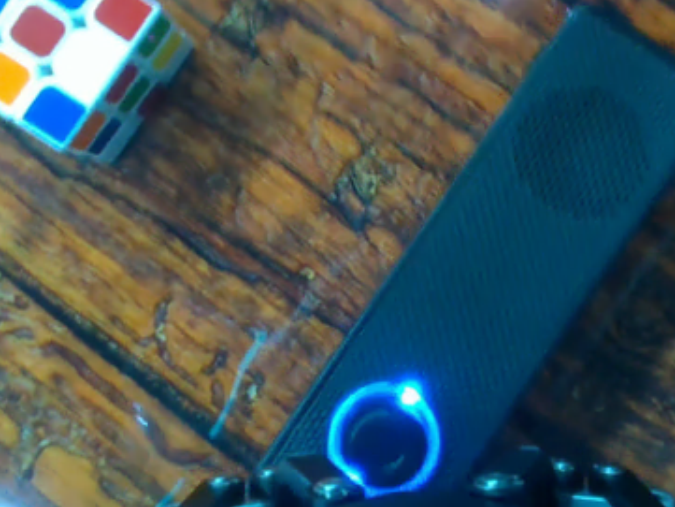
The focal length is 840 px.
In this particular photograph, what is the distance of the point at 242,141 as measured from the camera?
1.084ft

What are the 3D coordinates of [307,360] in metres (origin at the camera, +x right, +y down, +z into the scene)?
(-0.011, 0.042, 0.335)

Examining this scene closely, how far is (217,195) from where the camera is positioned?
0.332 m

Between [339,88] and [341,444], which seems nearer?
[341,444]

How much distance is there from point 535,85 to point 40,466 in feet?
0.765

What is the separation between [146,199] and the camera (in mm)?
333

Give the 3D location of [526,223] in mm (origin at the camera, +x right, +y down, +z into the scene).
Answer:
(62, -10, 274)

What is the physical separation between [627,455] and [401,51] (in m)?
0.184

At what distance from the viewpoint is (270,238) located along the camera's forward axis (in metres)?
0.332

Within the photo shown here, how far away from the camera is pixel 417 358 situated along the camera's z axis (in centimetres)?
27.7

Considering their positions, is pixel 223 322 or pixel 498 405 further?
pixel 223 322

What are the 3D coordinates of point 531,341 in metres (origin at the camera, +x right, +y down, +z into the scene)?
(0.064, 0.029, 0.274)

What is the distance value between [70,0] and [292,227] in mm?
112

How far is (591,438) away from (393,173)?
0.434ft

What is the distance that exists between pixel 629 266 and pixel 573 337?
3.6cm

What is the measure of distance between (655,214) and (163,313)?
19.7 cm

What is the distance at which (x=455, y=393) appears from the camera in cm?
27.7

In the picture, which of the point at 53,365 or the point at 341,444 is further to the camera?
the point at 53,365

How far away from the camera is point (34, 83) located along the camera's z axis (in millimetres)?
274

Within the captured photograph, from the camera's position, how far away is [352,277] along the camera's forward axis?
1.090 feet

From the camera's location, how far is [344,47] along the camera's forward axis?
327 mm
